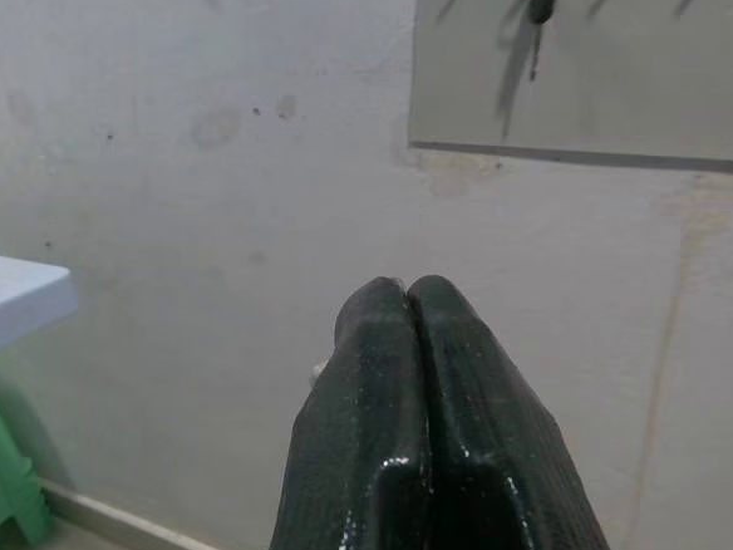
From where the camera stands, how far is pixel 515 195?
19.31 inches

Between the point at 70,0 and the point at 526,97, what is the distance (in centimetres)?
55.8

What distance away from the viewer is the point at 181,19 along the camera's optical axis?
0.560m

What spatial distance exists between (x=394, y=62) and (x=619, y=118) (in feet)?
0.677

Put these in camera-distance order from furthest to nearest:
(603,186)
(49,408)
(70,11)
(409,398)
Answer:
(49,408) → (70,11) → (603,186) → (409,398)

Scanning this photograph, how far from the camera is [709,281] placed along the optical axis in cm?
46.0

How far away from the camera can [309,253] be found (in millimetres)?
609

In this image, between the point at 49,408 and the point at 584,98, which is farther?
the point at 49,408

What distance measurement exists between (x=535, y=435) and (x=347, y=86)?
498 millimetres

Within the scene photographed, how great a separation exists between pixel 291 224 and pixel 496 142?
0.253 m

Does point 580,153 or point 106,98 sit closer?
point 580,153

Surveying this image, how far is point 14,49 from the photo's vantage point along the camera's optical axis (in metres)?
0.693

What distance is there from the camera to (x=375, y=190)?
1.784 feet

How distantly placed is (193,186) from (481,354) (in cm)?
62.9

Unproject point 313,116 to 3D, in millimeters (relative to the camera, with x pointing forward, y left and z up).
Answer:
(539, 57, 169)

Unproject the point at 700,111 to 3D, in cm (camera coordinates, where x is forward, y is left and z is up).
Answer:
(41.1, -26.8, 13.1)

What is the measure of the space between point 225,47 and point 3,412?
35.27 inches

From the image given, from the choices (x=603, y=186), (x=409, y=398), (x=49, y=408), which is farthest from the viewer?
(x=49, y=408)

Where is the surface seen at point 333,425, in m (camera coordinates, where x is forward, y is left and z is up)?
(0.061, 0.004, -0.018)

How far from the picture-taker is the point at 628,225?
466mm

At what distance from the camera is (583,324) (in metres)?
0.516

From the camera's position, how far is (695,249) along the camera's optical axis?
454mm

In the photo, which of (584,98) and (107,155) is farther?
(107,155)
